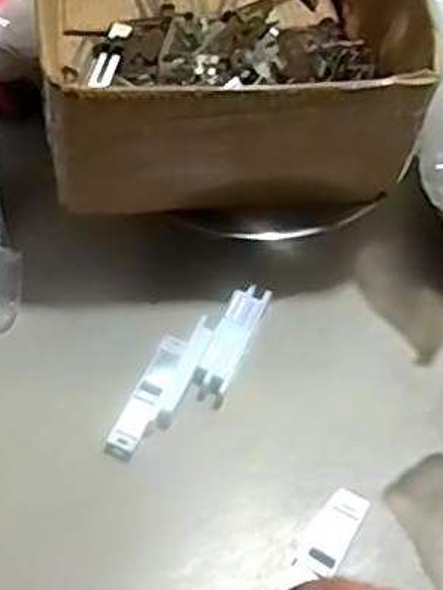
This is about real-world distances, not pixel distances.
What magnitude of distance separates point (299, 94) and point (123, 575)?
0.324m

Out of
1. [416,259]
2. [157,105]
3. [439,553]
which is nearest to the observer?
[157,105]

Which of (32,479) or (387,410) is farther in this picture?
(387,410)

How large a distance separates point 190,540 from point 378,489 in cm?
13.2

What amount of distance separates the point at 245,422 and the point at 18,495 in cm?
16.4

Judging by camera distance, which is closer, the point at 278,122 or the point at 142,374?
the point at 278,122

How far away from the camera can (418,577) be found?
1.823ft

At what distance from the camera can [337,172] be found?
1.891 ft

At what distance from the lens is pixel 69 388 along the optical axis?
59.4 centimetres

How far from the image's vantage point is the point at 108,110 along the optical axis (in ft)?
1.661

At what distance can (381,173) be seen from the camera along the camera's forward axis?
23.09 inches

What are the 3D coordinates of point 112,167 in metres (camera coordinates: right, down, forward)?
(-0.073, -0.086, 0.556)

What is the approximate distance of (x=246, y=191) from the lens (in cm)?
59.2

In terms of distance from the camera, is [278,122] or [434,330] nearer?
[278,122]

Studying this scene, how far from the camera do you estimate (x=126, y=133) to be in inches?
20.75

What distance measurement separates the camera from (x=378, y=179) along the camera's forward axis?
1.952 ft

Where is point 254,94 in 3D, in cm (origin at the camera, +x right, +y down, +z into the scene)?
(1.9, -12.2, 51.0)

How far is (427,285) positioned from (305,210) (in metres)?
0.122

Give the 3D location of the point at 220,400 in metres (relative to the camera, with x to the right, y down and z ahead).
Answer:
(-0.002, 0.075, 0.596)

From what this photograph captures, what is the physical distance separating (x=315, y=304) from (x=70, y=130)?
9.47 inches

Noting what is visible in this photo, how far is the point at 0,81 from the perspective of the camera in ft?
2.383

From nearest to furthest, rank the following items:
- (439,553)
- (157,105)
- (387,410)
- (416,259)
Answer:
(157,105) < (439,553) < (387,410) < (416,259)

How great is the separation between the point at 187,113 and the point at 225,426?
0.720 feet
